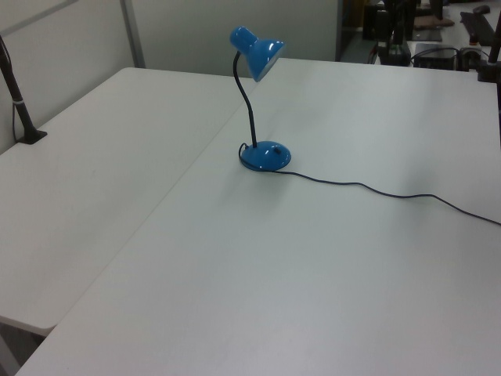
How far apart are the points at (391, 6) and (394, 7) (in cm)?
0.7
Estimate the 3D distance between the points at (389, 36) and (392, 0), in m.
0.072
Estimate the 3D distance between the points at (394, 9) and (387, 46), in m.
0.077
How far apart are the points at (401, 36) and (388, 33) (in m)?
0.100
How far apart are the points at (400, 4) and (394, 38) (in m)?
0.095
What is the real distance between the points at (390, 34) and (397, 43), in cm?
10.3
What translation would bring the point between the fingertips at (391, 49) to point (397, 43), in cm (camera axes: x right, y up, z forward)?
2.3, 2.3, 2.8
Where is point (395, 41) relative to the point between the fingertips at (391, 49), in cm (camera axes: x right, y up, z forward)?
1.9, 2.7, 2.8
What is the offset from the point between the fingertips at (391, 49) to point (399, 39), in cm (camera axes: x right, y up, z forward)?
2.6, 3.0, 2.1
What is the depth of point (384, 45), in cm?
103.6
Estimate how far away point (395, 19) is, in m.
1.021
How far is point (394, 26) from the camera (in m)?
1.020
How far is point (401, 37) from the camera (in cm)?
110.6
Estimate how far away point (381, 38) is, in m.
1.014
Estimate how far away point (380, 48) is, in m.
1.044
